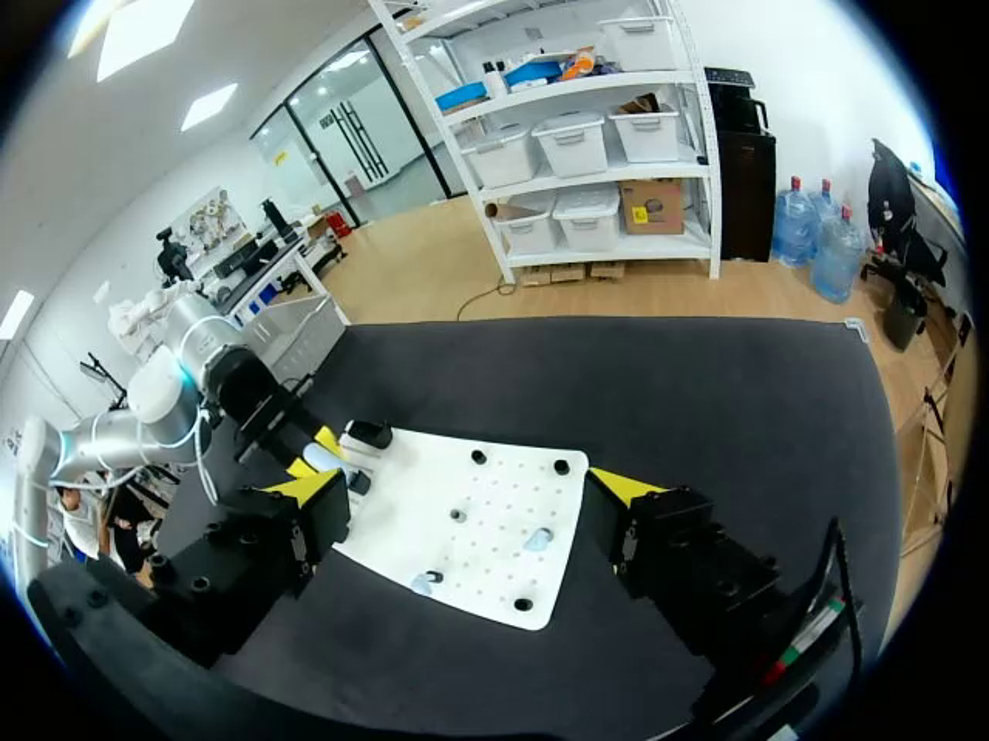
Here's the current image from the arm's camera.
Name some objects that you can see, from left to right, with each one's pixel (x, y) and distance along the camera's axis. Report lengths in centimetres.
- white perforated board: [481, 528]; 25.3 cm
- white plastic storage bin: [507, 155]; 122.0 cm
- cardboard box: [533, 277]; 177.1 cm
- white plastic storage bin: [538, 233]; 154.3 cm
- cardboard box: [564, 272]; 167.8 cm
- white plastic storage bin: [572, 144]; 105.5 cm
- white plastic storage bin: [589, 219]; 133.8 cm
- cardboard box: [604, 269]; 155.6 cm
- white plastic storage bin: [645, 136]; 96.3 cm
- cardboard box: [649, 207]; 128.6 cm
- white metal shelf: [686, 165]; 95.9 cm
- white metal shelf: [694, 243]; 126.1 cm

